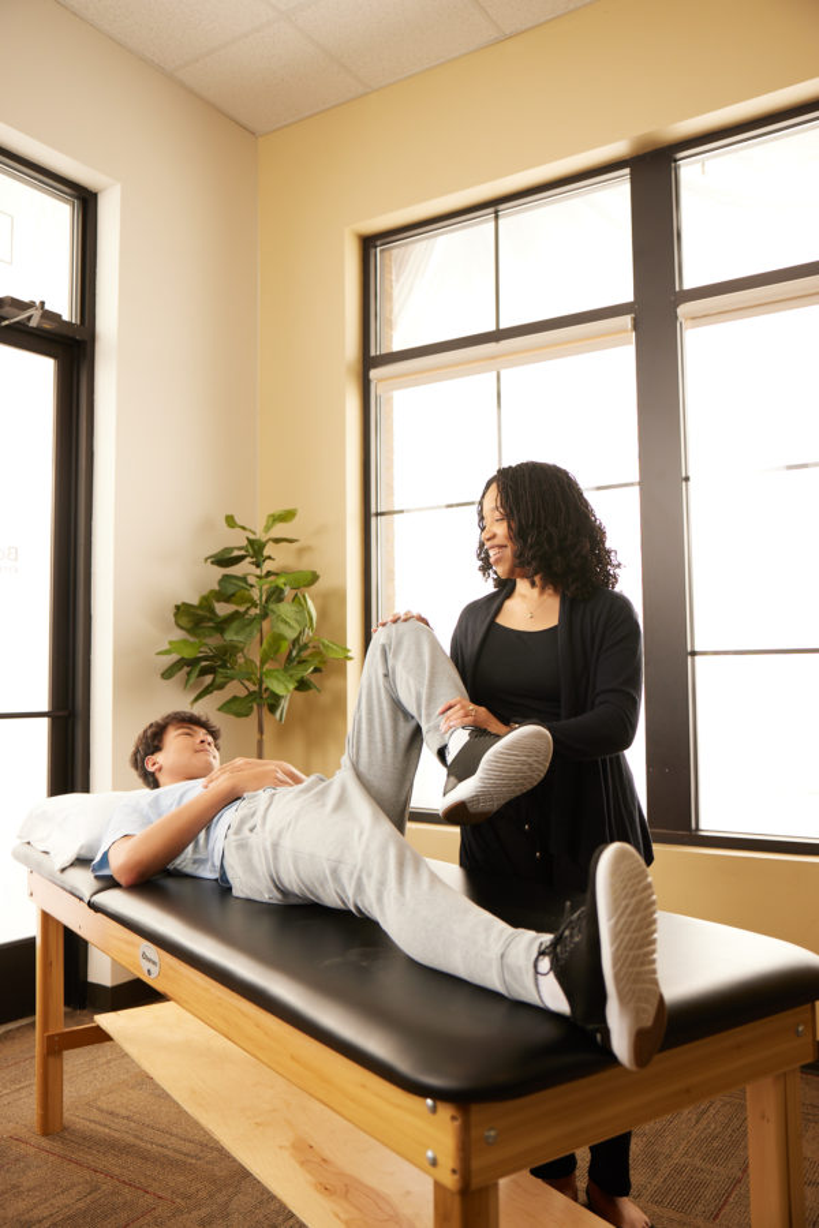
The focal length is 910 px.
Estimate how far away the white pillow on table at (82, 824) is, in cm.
215.2
